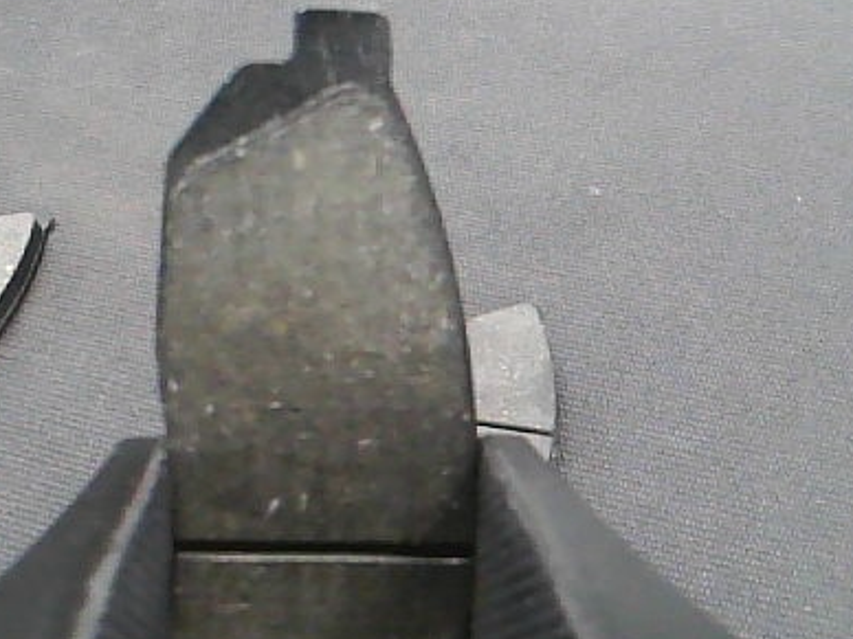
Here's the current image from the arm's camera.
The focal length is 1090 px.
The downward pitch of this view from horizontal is 55°.
